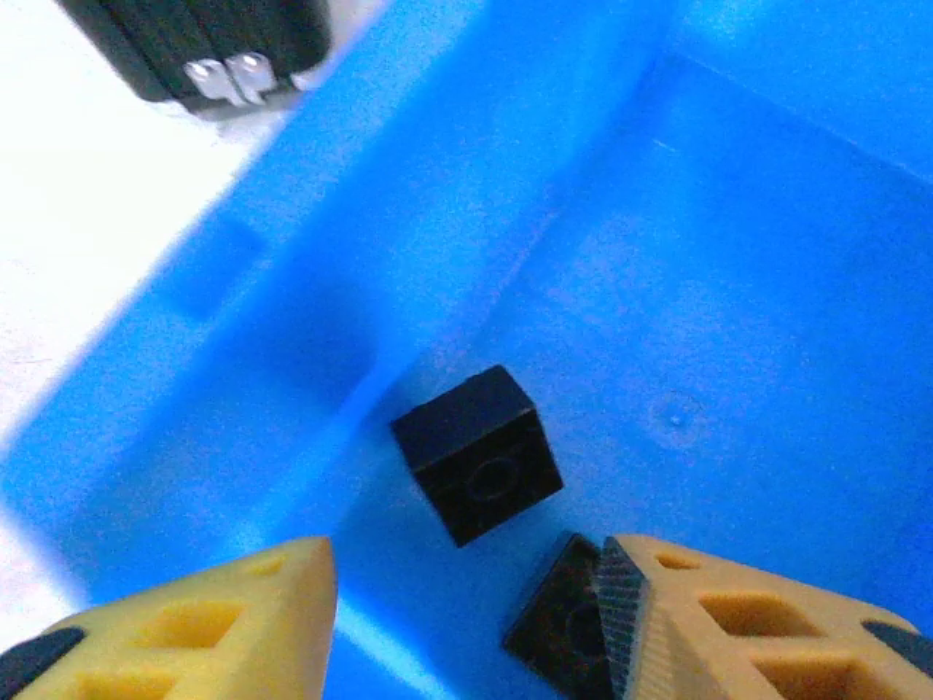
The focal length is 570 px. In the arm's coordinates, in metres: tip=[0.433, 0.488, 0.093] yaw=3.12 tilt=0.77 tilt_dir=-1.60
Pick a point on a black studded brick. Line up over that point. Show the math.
Black studded brick: pixel (474, 445)
Where the gripper would land: (468, 554)
Error right in the image ≈ 0.002 m
Error up in the image ≈ 0.025 m
Image right, in the arm's axes = (cos(yaw), sin(yaw)) = (cos(3.12), sin(3.12)) = (-1.000, 0.022)
Image up, in the arm's axes = (-sin(yaw), cos(yaw)) = (-0.022, -1.000)
Move = error right × image right + error up × image up = 0.002 × (-1.000, 0.022) + 0.025 × (-0.022, -1.000) = (-0.003, -0.025) m
New position = tip + move = (0.433, 0.488) + (-0.003, -0.025) = (0.430, 0.463) m
Length of the move = √((-0.003)² + (-0.025)²) = 0.025 m
Already lined up (within 0.02 m)? 0.025 ≥ 0.02, so no
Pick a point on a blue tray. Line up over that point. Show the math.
Blue tray: pixel (659, 207)
Where the gripper would land: (468, 554)
Error right in the image ≈ 0.063 m
Error up in the image ≈ 0.102 m
Image right, in the arm's axes = (cos(yaw), sin(yaw)) = (cos(3.12), sin(3.12)) = (-1.000, 0.022)
Image up, in the arm's axes = (-sin(yaw), cos(yaw)) = (-0.022, -1.000)
Move = error right × image right + error up × image up = 0.063 × (-1.000, 0.022) + 0.102 × (-0.022, -1.000) = (-0.065, -0.101) m
New position = tip + move = (0.433, 0.488) + (-0.065, -0.101) = (0.368, 0.387) m
Length of the move = √((-0.065)² + (-0.101)²) = 0.120 m
Already lined up (within 0.02 m)? 0.120 ≥ 0.02, so no
